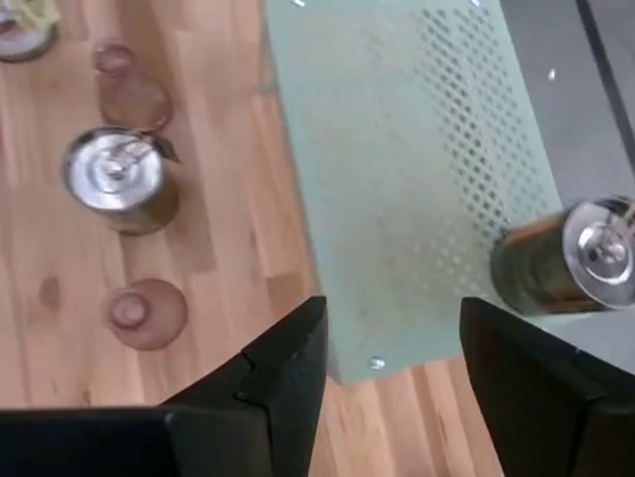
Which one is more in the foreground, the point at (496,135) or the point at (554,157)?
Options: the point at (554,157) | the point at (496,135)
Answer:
the point at (496,135)
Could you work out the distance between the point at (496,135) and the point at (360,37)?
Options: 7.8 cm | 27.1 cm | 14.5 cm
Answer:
14.5 cm
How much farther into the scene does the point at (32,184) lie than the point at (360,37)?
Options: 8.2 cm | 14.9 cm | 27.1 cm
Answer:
8.2 cm
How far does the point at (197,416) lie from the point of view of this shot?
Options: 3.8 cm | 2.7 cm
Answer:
3.8 cm
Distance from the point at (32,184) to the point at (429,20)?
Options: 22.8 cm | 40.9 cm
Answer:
40.9 cm
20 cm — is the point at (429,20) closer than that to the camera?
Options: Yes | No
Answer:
No
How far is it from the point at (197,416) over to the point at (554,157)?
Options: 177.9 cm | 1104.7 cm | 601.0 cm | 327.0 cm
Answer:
177.9 cm
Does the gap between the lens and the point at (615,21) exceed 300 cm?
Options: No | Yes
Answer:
No
